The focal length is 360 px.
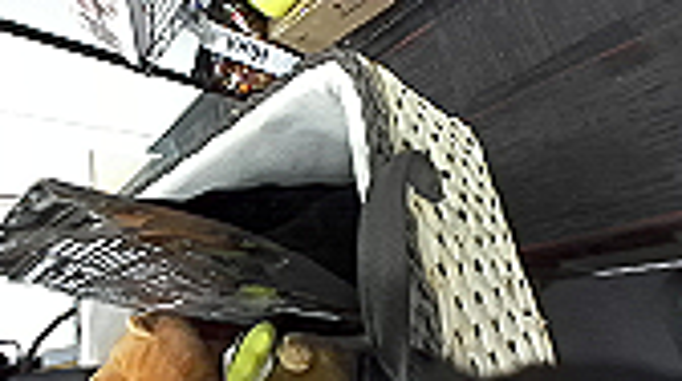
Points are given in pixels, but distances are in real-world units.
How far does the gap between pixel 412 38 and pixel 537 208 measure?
0.562 meters

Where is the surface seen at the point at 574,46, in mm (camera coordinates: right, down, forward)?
(499, -302, 722)

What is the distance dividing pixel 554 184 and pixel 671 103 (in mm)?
227

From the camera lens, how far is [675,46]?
620mm

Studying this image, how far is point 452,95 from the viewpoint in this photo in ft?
2.931

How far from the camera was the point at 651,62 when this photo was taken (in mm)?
639

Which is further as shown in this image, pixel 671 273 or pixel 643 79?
pixel 643 79

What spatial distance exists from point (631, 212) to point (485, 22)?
1.722ft

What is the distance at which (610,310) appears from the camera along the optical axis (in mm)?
446

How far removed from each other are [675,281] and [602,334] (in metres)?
0.104

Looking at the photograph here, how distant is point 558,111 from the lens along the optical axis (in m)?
0.734

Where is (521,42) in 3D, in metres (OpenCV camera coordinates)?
(0.427, -0.340, 0.791)

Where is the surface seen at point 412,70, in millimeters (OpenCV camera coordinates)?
(223, -339, 975)

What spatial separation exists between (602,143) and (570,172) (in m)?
0.075

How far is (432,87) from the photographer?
93.2 centimetres

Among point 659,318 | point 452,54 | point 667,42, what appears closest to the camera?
point 659,318

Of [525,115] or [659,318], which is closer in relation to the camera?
[659,318]

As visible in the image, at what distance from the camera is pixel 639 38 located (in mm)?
653

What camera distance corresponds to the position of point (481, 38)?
0.855m

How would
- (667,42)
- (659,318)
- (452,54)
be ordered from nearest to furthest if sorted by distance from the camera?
(659,318) < (667,42) < (452,54)

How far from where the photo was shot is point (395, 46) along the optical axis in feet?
3.336

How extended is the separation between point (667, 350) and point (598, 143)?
0.415m

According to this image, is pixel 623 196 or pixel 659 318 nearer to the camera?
pixel 659 318
